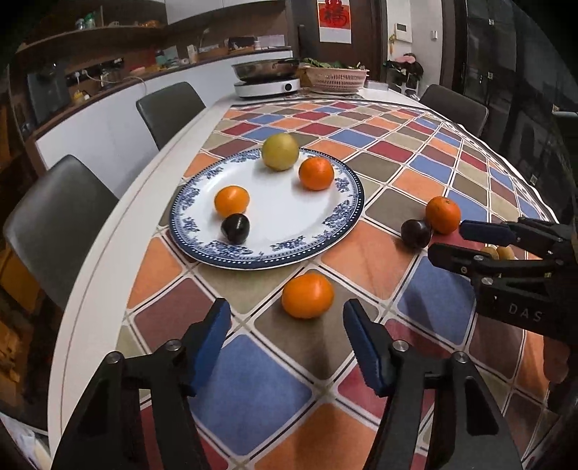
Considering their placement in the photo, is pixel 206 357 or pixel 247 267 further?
pixel 247 267

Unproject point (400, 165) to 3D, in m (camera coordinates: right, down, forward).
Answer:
(0.171, -0.121, 0.286)

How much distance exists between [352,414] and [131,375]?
122 mm

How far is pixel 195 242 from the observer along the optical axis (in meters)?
0.19

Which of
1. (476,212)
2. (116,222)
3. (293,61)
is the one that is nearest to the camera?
(476,212)

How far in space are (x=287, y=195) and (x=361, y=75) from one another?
2.212 ft

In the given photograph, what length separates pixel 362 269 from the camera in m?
0.17

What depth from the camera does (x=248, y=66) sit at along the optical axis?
57.4cm

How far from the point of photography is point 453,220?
0.571ft

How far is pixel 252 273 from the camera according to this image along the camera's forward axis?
182 mm

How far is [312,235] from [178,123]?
808 mm

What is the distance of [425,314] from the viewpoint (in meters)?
0.14

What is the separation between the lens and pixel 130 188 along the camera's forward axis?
307 mm

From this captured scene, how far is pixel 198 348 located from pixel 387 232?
18.9 centimetres

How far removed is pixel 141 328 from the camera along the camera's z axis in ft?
0.49

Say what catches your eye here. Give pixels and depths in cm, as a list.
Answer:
- larger orange (442, 214): 17.7 cm
- plate (346, 213): 20.2 cm
- loose orange (307, 295): 13.8 cm

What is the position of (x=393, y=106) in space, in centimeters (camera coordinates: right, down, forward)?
(35.3, -45.9, 56.3)

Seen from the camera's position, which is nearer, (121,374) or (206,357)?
(121,374)
